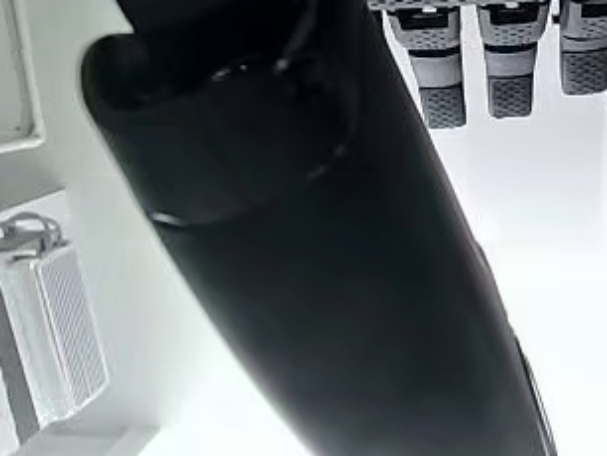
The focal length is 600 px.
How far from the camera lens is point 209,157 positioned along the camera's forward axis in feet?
0.20

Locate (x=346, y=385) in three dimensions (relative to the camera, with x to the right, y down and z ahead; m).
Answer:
(0.006, 0.019, 0.076)

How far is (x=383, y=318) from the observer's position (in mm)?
70

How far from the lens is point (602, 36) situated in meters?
0.14

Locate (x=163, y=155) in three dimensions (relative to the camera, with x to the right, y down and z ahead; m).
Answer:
(-0.013, -0.007, 0.063)

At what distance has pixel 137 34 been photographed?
2.44 inches

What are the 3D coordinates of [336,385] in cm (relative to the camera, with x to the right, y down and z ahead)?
(0.4, 1.9, 7.6)

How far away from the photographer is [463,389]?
0.08 metres

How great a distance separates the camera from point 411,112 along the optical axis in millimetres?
67

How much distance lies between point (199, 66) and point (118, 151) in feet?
0.04

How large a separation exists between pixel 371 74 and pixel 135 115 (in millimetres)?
24

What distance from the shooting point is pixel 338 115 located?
2.43 inches

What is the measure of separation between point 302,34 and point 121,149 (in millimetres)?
21

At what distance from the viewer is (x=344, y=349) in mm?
73

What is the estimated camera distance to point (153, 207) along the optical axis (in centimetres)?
6.7

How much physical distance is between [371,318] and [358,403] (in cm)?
1.3
